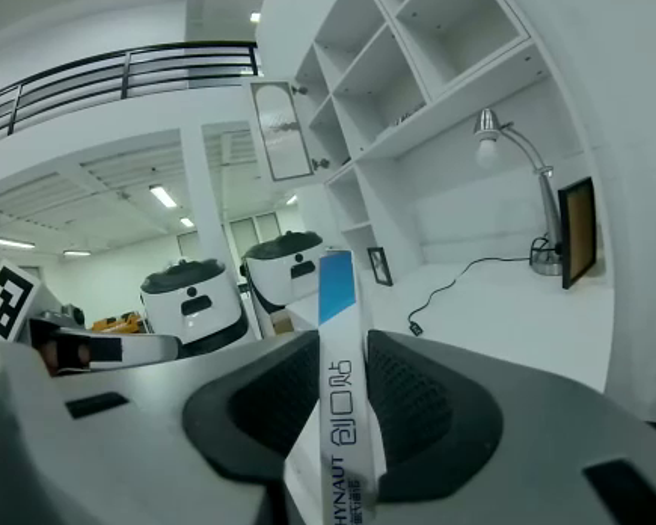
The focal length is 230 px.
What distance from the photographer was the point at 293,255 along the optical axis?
138.9cm

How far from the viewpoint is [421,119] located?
0.535 metres

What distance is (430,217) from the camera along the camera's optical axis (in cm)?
87.9

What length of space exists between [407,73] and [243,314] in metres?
1.514

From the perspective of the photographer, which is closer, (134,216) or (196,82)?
(196,82)

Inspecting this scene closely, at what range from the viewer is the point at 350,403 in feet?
0.344

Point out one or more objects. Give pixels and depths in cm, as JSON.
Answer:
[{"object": "box", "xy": [343, 426], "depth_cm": 10.0}]

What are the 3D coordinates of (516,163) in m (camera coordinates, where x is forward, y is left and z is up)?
(0.509, -0.565, 0.276)

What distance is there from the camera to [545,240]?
0.465 m

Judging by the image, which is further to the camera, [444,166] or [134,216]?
[134,216]

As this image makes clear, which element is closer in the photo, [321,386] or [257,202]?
[321,386]

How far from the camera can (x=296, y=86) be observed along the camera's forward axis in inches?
39.05

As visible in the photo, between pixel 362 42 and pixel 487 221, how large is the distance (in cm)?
99.2

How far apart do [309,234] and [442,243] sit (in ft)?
2.891

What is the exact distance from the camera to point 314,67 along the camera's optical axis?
2.990 feet

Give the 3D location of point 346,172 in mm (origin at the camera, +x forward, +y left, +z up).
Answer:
(911, -75, 380)

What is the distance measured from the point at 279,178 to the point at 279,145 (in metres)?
0.170

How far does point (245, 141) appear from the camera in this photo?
2.591 metres
